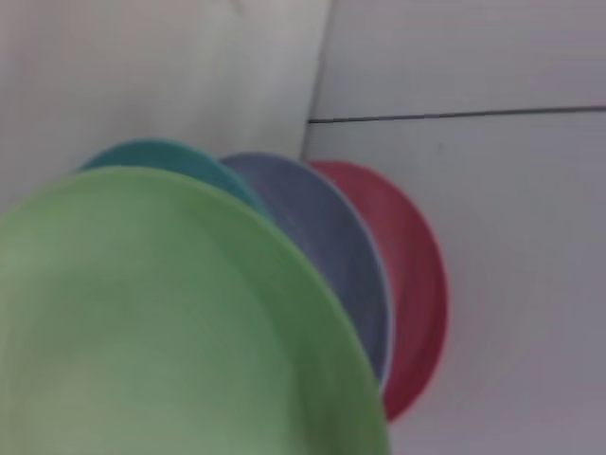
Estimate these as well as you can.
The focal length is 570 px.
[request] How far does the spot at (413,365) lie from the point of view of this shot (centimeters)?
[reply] about 41.5cm
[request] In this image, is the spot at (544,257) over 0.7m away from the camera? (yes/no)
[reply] no
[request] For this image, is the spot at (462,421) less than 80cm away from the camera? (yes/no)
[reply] yes
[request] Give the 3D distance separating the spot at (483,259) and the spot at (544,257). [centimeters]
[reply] about 4.3cm
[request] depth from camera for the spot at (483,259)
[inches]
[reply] about 16.7in
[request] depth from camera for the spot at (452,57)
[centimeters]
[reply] about 47.0cm
